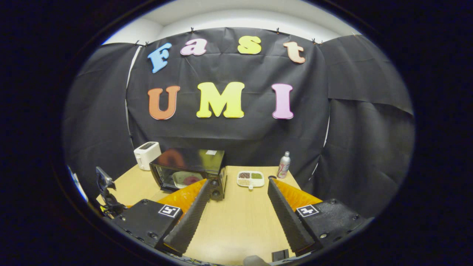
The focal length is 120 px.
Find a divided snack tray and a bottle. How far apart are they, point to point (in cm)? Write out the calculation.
Divided snack tray: pixel (253, 176), depth ≈ 67.7 cm
Bottle: pixel (285, 162), depth ≈ 62.9 cm
Gap in the image plane ≈ 20.9 cm
Depth gap = 67.7 - 62.9 = 4.8 cm
Total distance = √(gap in the image plane² + depth gap²) = √(20.9² + 4.8²) = 21.4 cm
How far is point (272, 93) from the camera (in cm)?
75.1
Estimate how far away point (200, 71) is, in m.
0.715
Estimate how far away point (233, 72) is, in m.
0.726
